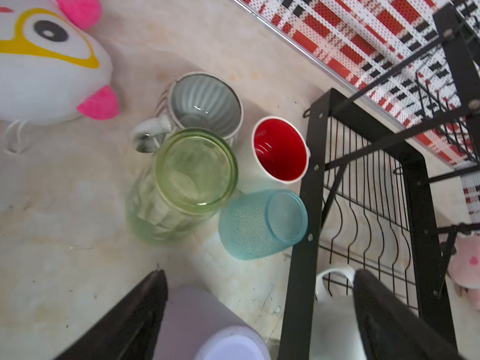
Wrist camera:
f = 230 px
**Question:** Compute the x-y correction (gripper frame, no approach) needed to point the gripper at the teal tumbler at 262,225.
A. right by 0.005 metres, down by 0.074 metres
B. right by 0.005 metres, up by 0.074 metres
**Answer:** A

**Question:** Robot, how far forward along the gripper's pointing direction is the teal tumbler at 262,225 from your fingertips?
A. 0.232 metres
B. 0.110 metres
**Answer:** B

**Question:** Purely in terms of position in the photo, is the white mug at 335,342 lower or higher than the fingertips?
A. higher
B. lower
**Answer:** B

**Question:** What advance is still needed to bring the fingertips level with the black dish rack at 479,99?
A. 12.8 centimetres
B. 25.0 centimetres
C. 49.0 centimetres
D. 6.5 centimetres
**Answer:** A

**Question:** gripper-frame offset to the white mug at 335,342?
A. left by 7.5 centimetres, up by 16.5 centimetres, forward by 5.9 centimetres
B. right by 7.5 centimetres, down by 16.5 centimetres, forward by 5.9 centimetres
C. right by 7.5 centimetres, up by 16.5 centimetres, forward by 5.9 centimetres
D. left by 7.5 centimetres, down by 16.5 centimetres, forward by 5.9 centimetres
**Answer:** B

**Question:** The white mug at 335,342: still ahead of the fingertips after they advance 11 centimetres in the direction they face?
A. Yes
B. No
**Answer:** B

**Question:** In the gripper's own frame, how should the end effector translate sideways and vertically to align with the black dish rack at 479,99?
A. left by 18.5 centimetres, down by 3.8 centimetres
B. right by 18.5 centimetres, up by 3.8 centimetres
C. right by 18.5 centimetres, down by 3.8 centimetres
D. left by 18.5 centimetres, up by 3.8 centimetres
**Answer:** B

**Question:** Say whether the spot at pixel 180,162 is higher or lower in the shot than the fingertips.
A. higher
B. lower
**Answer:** A

